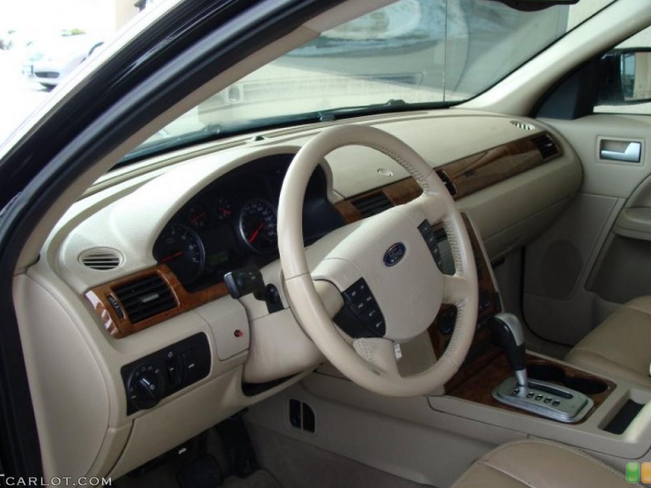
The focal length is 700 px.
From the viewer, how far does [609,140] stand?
10.1 ft

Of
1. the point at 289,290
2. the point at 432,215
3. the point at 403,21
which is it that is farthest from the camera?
the point at 403,21

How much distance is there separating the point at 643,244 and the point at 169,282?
2.24 metres

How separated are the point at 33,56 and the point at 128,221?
87 cm

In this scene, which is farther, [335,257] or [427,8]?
[427,8]

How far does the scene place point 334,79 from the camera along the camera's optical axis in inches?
120

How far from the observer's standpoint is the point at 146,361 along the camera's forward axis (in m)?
1.48

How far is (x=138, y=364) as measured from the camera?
1.46 meters

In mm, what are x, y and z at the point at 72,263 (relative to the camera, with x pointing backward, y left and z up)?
(-1469, 529, -41)

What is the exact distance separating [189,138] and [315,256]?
0.81 meters

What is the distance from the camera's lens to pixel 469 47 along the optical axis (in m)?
3.96

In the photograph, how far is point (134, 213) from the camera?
1.60 metres

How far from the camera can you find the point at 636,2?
2746mm

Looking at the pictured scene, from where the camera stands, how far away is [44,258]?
143cm

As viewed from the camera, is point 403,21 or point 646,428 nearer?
point 646,428

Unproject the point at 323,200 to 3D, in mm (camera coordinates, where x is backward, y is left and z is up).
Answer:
(-1879, 6, 116)

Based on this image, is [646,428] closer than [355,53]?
Yes

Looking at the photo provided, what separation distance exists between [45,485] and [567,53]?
2.64 m

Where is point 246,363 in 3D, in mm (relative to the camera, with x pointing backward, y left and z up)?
(-1697, 190, -288)

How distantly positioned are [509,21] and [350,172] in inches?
86.7

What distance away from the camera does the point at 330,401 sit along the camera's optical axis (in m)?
2.13

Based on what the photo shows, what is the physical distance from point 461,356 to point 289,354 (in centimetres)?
39

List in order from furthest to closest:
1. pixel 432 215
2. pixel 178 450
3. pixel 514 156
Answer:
pixel 514 156, pixel 178 450, pixel 432 215
